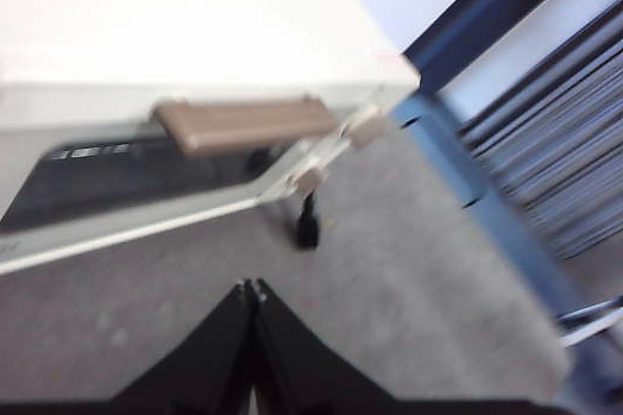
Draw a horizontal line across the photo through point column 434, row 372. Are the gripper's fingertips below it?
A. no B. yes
A.
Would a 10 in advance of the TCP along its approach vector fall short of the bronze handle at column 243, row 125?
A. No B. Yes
A.
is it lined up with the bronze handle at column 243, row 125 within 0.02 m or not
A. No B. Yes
B.
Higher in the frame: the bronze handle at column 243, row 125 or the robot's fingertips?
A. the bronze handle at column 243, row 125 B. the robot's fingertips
A.
